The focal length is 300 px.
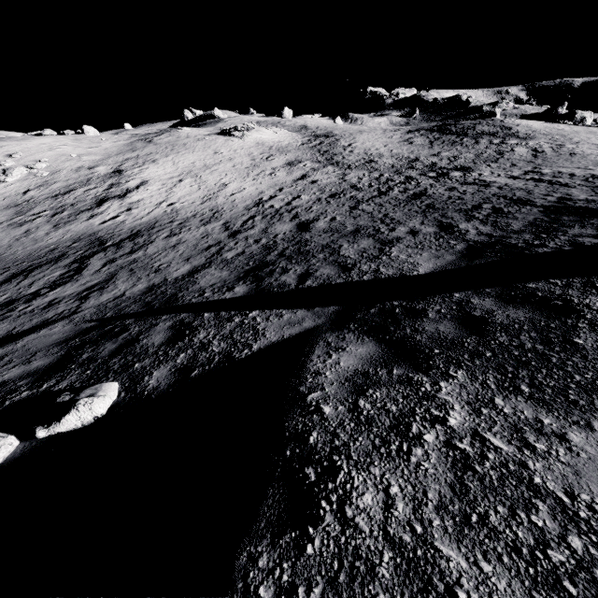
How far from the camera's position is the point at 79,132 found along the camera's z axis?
72.9m

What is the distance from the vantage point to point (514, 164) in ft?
63.6

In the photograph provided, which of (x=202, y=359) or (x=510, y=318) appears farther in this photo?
(x=202, y=359)

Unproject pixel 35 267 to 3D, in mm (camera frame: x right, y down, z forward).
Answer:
(-11235, -1332, 12727)

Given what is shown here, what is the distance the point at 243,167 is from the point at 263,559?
28823 millimetres

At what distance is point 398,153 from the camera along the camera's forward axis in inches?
1083

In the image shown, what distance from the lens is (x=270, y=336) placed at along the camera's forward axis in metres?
5.04

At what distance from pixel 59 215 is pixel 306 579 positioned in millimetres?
23887

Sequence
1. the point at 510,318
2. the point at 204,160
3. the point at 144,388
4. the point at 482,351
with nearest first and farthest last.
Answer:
the point at 482,351, the point at 510,318, the point at 144,388, the point at 204,160

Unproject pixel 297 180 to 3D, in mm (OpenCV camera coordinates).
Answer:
(-103, -8654, 21891)

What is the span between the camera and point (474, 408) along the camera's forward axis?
100 inches

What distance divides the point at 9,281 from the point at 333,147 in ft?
101

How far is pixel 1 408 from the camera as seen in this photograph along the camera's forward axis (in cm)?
426

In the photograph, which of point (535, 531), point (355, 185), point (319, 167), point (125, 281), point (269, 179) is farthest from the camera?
point (319, 167)

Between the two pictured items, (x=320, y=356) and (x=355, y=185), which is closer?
(x=320, y=356)

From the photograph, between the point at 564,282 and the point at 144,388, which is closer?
the point at 144,388

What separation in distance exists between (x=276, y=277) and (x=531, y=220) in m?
7.51

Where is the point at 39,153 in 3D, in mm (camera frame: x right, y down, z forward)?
(-24688, -13834, 28469)

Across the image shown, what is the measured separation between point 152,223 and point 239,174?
36.5ft

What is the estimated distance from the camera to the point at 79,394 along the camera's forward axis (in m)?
4.07

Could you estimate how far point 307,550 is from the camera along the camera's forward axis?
159 cm

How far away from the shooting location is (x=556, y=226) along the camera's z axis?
774 centimetres

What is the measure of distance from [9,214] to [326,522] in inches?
1061
